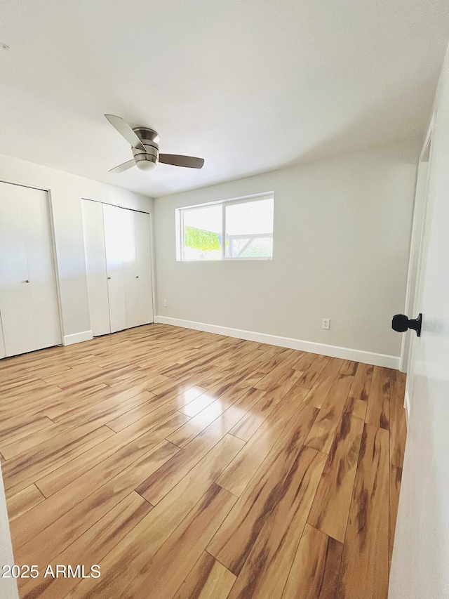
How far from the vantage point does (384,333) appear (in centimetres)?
243

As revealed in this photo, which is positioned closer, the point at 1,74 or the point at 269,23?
the point at 269,23

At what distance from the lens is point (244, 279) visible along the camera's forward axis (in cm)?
333

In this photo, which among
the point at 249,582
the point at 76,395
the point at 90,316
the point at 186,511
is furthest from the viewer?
the point at 90,316

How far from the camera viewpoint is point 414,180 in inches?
86.7

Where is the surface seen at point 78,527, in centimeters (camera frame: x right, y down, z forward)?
(-60, 93, 95)

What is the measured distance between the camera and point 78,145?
7.66 feet

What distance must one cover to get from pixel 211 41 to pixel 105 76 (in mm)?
721

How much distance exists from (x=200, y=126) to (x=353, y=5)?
1240mm

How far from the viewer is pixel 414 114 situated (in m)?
1.81

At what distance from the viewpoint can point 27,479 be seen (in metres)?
1.17

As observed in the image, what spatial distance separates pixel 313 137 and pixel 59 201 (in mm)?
3136

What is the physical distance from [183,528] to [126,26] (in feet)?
7.71

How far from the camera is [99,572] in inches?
32.0

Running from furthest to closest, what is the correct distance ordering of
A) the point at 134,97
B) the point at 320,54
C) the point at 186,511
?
the point at 134,97 → the point at 320,54 → the point at 186,511

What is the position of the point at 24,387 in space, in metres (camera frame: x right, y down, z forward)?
(-1.79, 0.79, 2.08)

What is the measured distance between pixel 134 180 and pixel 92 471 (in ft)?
11.0

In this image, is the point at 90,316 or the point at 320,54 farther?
the point at 90,316

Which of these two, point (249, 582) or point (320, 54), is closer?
point (249, 582)

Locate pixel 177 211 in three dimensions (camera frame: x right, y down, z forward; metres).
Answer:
(-0.81, -1.50, 3.97)

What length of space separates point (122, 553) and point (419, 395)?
1.17 m

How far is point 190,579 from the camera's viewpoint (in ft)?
2.61

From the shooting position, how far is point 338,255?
2.63 m
